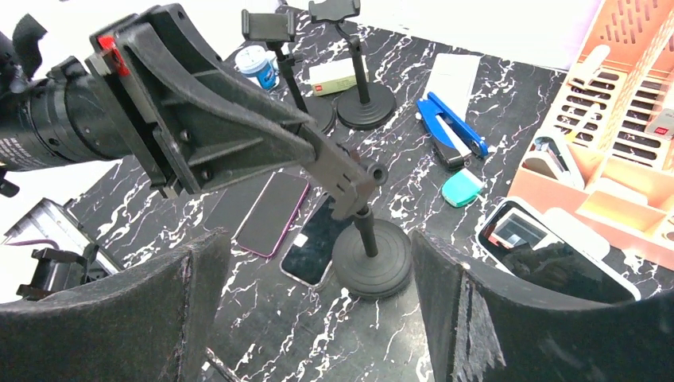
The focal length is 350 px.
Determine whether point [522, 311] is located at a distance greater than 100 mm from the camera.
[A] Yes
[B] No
B
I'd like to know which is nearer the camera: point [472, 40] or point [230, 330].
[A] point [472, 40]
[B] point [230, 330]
B
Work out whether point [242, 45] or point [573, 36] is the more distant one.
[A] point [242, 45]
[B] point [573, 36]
A
